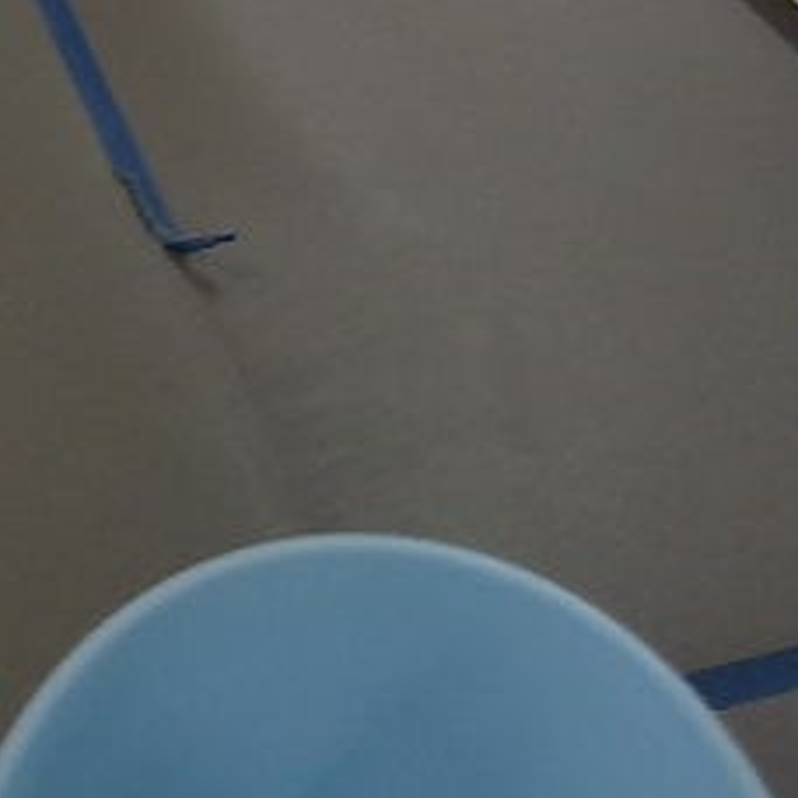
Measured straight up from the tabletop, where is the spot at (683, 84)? About 0.000 m.
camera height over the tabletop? About 0.284 m.
